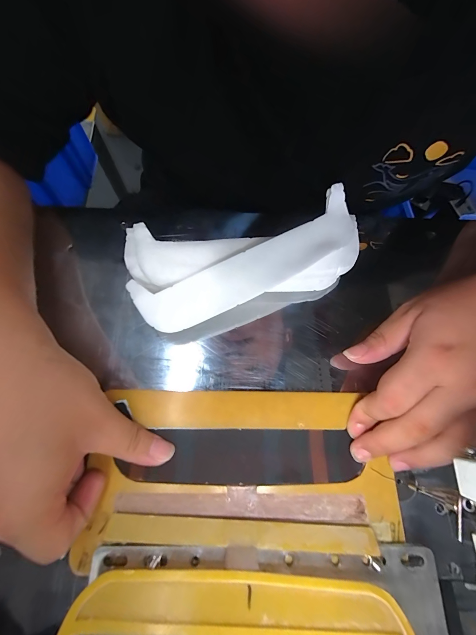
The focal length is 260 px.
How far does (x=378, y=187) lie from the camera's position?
26.6cm

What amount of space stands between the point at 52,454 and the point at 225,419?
0.111 m

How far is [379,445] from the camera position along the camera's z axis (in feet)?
0.607

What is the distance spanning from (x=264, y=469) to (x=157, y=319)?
140 mm

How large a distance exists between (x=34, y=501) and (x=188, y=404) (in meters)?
0.103

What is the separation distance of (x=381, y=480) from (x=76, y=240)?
1.112 feet

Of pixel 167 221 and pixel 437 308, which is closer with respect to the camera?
pixel 437 308

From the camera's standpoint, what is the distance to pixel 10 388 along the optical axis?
0.451 feet

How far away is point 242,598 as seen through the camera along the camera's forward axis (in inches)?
5.86

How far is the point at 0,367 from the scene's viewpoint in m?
0.140

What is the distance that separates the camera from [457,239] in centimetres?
32.1

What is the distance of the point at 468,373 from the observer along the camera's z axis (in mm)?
166

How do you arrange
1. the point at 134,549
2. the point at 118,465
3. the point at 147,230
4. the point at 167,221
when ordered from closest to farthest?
1. the point at 134,549
2. the point at 118,465
3. the point at 147,230
4. the point at 167,221

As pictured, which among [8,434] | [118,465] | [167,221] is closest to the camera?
[8,434]

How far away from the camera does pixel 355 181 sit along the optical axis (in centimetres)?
26.5

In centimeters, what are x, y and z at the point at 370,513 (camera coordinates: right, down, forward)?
(9.4, 13.9, 18.8)

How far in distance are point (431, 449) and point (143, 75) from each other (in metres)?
0.414

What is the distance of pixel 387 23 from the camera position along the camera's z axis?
0.215 metres

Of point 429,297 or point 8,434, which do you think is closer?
point 8,434

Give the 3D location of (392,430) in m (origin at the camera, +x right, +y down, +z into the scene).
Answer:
(0.105, 0.077, 0.180)

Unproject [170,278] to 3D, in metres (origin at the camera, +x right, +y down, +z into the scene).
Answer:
(-0.056, -0.032, 0.217)

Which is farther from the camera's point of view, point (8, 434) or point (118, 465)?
point (118, 465)

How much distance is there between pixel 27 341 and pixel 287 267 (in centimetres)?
18.2
